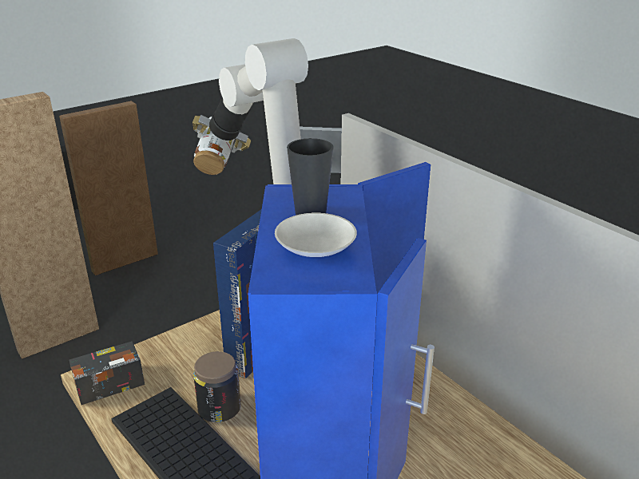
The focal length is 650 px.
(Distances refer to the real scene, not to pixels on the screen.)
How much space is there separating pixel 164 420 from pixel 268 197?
495mm

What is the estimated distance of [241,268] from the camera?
1.235m

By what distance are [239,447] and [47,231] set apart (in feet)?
5.296

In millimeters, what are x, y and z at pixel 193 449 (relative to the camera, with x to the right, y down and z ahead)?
(-226, 377, 1176)

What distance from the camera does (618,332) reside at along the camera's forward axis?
44.48 inches

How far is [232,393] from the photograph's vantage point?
4.038ft

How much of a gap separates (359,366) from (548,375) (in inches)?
22.96

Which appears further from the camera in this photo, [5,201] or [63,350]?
[63,350]

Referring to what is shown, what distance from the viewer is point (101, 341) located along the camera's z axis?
2.739 metres

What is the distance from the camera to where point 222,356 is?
1248 mm

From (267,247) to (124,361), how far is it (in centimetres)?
55.1

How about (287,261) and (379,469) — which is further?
(379,469)

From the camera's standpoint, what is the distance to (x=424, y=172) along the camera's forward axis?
3.841 feet

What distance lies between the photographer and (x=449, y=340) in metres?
1.505

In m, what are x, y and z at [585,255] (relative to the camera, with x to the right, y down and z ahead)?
(0.462, 0.027, 1.137)

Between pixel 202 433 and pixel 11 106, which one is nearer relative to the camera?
pixel 202 433

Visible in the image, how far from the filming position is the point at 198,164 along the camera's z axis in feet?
5.558

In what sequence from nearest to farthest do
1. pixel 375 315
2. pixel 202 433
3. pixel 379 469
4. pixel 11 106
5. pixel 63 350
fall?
pixel 375 315
pixel 379 469
pixel 202 433
pixel 11 106
pixel 63 350

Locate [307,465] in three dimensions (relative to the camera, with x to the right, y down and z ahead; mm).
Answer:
(-17, 336, 973)

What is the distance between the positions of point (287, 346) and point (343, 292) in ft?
0.360

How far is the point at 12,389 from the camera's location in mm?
2491

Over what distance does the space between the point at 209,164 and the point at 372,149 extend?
1.445 feet

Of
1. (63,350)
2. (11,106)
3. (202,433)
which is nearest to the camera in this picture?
(202,433)
